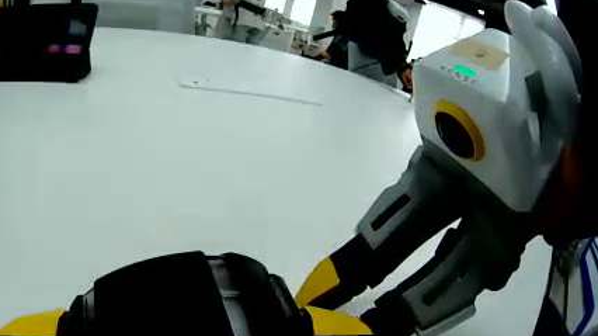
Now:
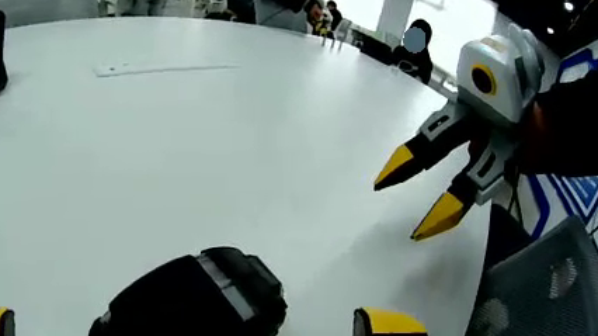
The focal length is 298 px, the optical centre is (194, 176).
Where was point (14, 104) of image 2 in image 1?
[90, 94]
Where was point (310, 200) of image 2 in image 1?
hidden
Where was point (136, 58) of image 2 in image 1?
[222, 78]
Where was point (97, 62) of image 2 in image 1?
[182, 74]
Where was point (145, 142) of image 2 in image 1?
[209, 155]
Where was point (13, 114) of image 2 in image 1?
[85, 102]
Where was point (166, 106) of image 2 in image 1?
[240, 126]
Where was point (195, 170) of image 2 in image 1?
[253, 193]
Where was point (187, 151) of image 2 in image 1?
[249, 172]
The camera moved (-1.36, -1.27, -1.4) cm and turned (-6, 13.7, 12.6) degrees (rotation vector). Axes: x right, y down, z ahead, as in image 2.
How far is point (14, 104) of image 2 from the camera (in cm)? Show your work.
In image 1: (90, 94)
Lens distortion: too large to triangulate
Estimated depth ≈ 35.4 cm
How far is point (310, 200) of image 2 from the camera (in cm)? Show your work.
In image 1: hidden, so can't triangulate
Estimated depth ≈ 28.7 cm
